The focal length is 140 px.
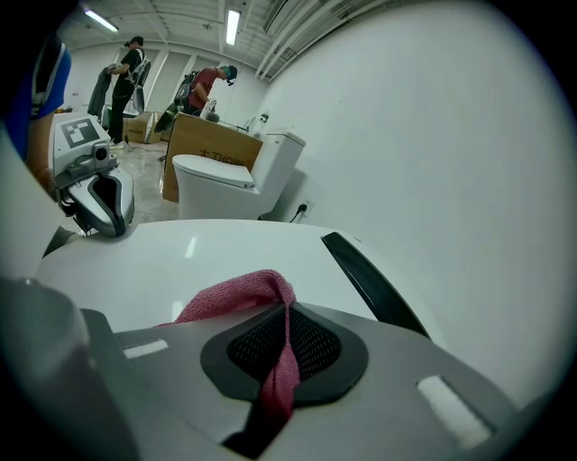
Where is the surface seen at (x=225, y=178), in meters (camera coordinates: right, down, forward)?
(-0.288, -0.249, 0.573)

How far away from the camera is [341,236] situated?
260 mm

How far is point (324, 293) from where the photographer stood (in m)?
0.154

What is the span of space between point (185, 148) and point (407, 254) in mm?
1280

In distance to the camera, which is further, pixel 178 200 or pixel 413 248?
pixel 178 200

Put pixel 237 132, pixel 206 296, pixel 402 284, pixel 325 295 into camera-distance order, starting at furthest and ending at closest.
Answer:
1. pixel 237 132
2. pixel 402 284
3. pixel 325 295
4. pixel 206 296

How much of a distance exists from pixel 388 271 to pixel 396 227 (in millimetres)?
199

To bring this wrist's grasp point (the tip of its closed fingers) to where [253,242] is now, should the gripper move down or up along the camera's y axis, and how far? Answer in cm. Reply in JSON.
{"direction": "up", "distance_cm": 3.9}

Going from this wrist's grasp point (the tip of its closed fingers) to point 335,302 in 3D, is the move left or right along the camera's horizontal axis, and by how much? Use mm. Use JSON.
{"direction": "right", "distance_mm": 64}

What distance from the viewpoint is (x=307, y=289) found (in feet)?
0.500

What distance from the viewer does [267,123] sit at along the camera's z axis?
5.685ft

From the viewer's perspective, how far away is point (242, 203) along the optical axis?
2.246ft

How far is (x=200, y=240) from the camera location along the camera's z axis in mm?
155

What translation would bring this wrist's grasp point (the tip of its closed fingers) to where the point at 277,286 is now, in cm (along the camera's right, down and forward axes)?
(-0.2, -0.8, 0.2)

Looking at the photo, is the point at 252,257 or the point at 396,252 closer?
the point at 252,257

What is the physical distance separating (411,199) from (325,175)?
0.396 m

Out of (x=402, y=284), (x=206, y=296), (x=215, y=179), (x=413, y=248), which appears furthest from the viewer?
(x=215, y=179)

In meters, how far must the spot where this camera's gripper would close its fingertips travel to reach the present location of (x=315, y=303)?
0.056

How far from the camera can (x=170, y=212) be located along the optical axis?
0.761 metres

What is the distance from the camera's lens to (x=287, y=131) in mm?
547

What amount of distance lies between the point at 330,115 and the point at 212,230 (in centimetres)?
90.0

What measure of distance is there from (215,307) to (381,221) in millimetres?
467

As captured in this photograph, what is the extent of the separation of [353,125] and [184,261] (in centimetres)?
77.1

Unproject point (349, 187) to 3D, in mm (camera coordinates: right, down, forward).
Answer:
(243, -179, 501)

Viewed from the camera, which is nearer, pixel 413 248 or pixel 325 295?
pixel 325 295

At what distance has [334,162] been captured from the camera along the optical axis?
58.3 cm

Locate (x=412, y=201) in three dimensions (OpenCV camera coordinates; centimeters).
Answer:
(35.7, -9.0, 30.6)
